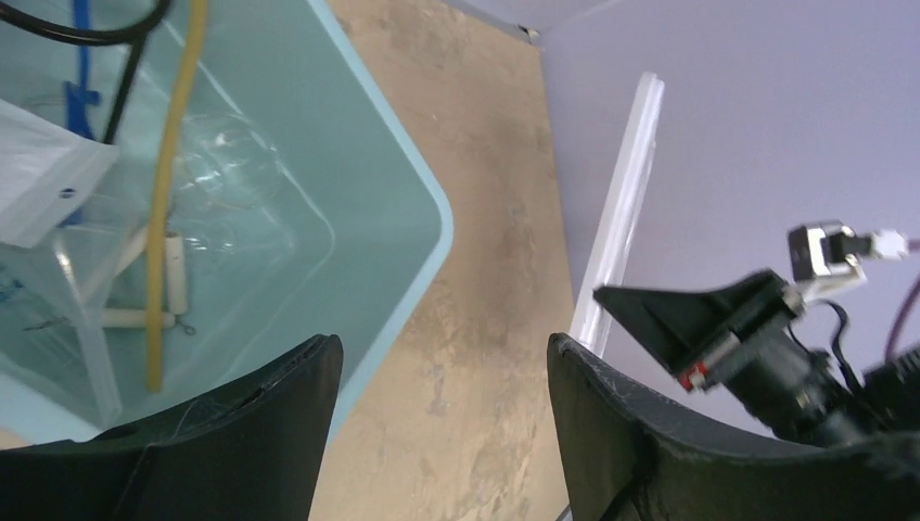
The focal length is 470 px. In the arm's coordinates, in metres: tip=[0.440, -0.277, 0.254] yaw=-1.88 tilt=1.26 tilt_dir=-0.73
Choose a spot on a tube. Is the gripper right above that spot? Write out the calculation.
Tube: pixel (151, 322)
Going straight down, the gripper lands at: (166, 353)
Gap right in the image: about -0.015 m
Gap up in the image: about 0.017 m
Image right, in the arm's axes = (cos(yaw), sin(yaw)) = (cos(-1.88), sin(-1.88)) = (-0.304, -0.953)
Image up, in the arm's axes = (-sin(yaw), cos(yaw)) = (0.953, -0.304)
Move = gap right * image right + gap up * image up = -0.015 * (-0.304, -0.953) + 0.017 * (0.953, -0.304) = (0.021, 0.009) m
Target = tip + move = (0.440, -0.277) + (0.021, 0.009) = (0.461, -0.268) m
Distance to move = sqrt(0.021^2 + 0.009^2) = 0.023 m
Lined up (within 0.02 m)? 0.023 >= 0.02, so no
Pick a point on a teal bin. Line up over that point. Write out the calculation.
Teal bin: pixel (317, 261)
Going straight down, the gripper lands at: (166, 353)
Gap right in the image: about 0.086 m
Gap up in the image: about 0.072 m
Image right, in the arm's axes = (cos(yaw), sin(yaw)) = (cos(-1.88), sin(-1.88)) = (-0.304, -0.953)
Image up, in the arm's axes = (-sin(yaw), cos(yaw)) = (0.953, -0.304)
Move = gap right * image right + gap up * image up = 0.086 * (-0.304, -0.953) + 0.072 * (0.953, -0.304) = (0.042, -0.104) m
Target = tip + move = (0.440, -0.277) + (0.042, -0.104) = (0.482, -0.381) m
Distance to move = sqrt(0.042^2 + (-0.104)^2) = 0.112 m
Lined up before the move (within 0.02 m)? 0.112 >= 0.02, so no
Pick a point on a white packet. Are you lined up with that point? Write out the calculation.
White packet: pixel (55, 163)
Going straight down, the gripper lands at: (166, 353)
Gap right in the image: about -0.076 m
Gap up in the image: about 0.081 m
Image right, in the arm's axes = (cos(yaw), sin(yaw)) = (cos(-1.88), sin(-1.88)) = (-0.304, -0.953)
Image up, in the arm's axes = (-sin(yaw), cos(yaw)) = (0.953, -0.304)
Move = gap right * image right + gap up * image up = -0.076 * (-0.304, -0.953) + 0.081 * (0.953, -0.304) = (0.100, 0.048) m
Target = tip + move = (0.440, -0.277) + (0.100, 0.048) = (0.540, -0.229) m
Distance to move = sqrt(0.100^2 + 0.048^2) = 0.111 m
Lined up (within 0.02 m)? 0.111 >= 0.02, so no
